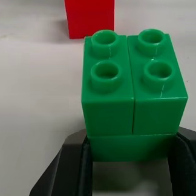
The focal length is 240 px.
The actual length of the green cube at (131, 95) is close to 4.9 cm.
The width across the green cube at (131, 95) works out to 3.3 cm.
